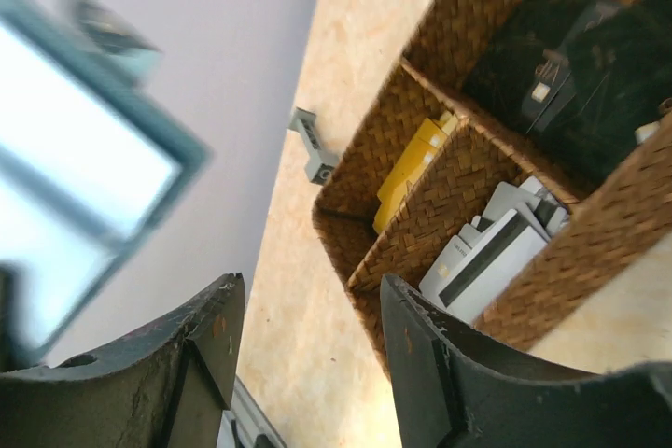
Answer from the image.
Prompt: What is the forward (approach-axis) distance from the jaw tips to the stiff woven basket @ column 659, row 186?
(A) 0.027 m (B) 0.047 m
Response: B

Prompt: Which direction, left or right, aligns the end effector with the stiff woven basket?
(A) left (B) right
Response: B

